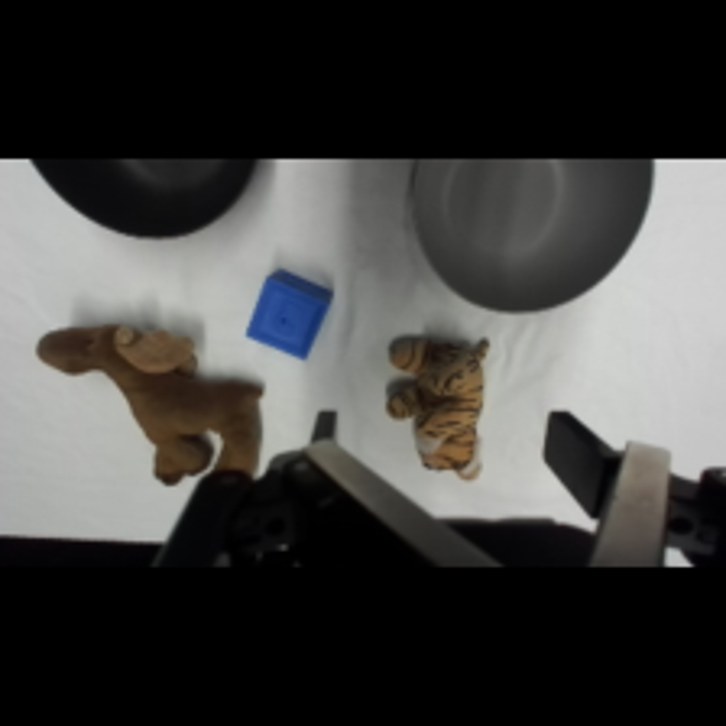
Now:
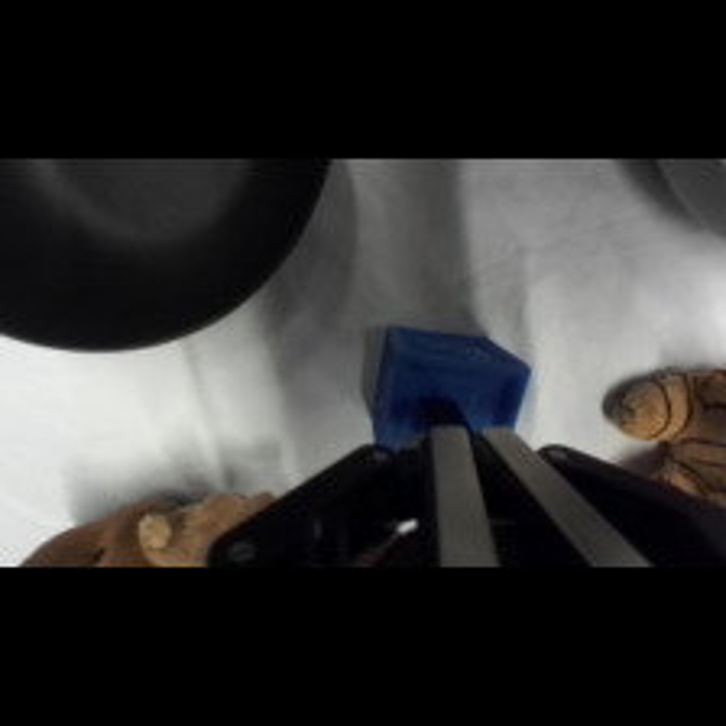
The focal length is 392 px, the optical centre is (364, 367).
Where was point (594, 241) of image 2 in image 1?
[398, 256]
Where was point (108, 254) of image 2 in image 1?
[135, 182]
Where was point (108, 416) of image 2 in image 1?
[109, 272]
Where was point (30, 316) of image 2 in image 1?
[92, 205]
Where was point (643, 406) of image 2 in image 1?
[401, 350]
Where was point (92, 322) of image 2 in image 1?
[122, 217]
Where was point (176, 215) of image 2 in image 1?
[178, 173]
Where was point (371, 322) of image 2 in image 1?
[271, 263]
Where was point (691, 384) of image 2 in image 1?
[431, 346]
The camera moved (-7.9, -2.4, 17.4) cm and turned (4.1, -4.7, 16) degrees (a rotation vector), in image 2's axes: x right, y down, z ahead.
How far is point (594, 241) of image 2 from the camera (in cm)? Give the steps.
Same point in image 1: (398, 256)
Lens distortion: small
Without the rotation = (398, 256) rotated by (-4.1, 4.7, -16) degrees = (402, 275)
Shift in x = 402 - 594 = -192 px
Pixels from centre = 402 - 364 = 38 px
Depth = (focal length × move right - pixels from centre × move ahead) / shift = (392 × (-7.9) - 38 × 17.4) / (-192) = (-3096.8 - 661.2) / (-192) = -3758 / (-192) = 19.6 cm
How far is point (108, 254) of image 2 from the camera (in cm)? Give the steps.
Same point in image 1: (135, 182)
Lens distortion: small
Without the rotation = (135, 182) rotated by (-4.1, 4.7, -16) degrees = (146, 283)
Shift in x = 146 - 108 = 38 px
Pixels from centre = 146 - 364 = -218 px
Depth = (focal length × move right - pixels from centre × move ahead) / shift = (392 × (-7.9) - (-218) × 17.4) / 38 = (-3096.8 - (-3793.2)) / 38 = 696.4 / 38 = 18.3 cm
